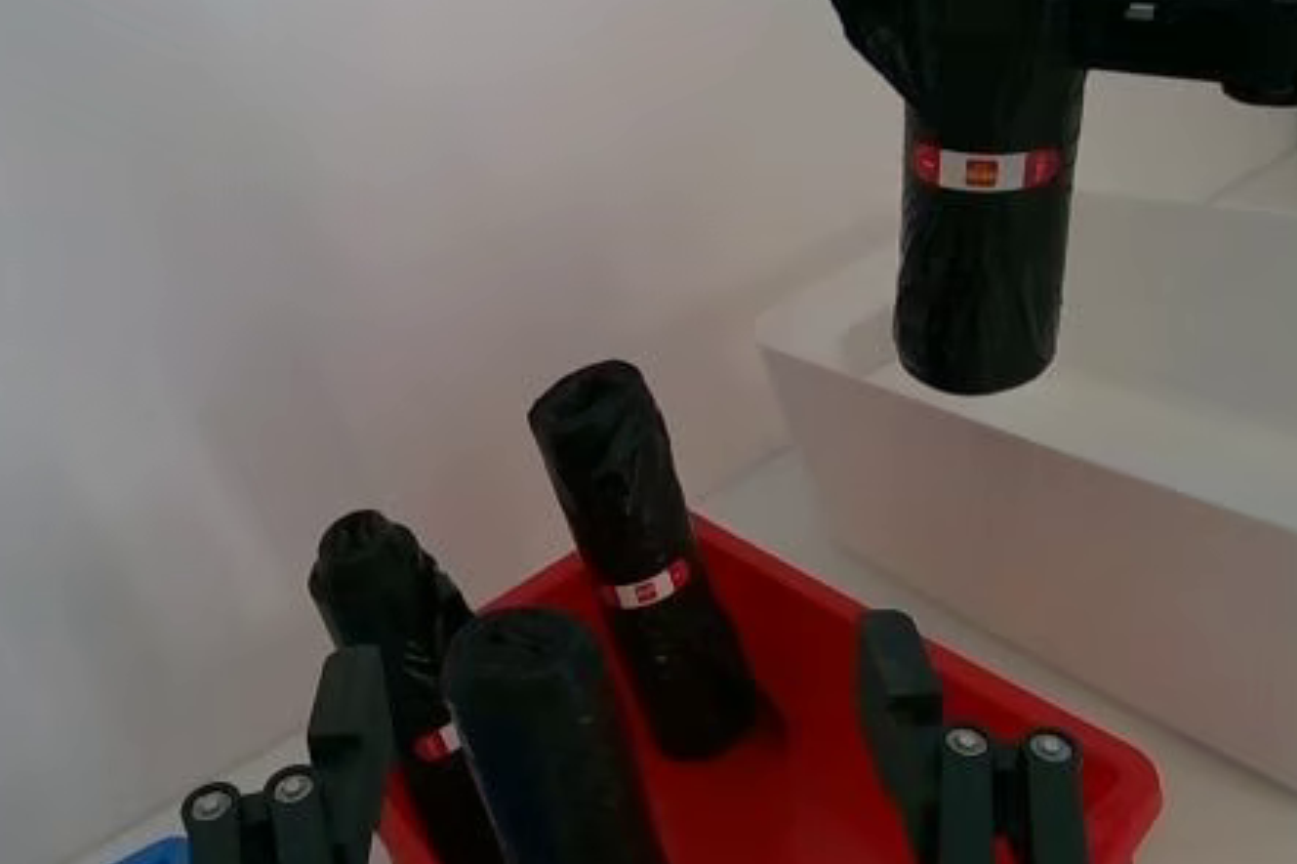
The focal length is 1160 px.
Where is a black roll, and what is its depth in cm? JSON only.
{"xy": [598, 423], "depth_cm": 39.3}
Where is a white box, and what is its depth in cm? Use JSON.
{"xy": [1234, 511], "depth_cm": 32.6}
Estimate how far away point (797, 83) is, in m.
0.61
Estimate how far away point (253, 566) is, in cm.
51.3
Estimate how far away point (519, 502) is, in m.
0.57
